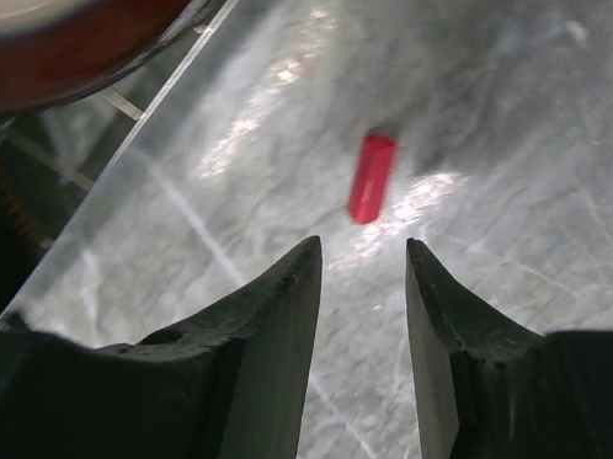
**How far does the red cap sit from the gripper fingertips?**
3.0 cm

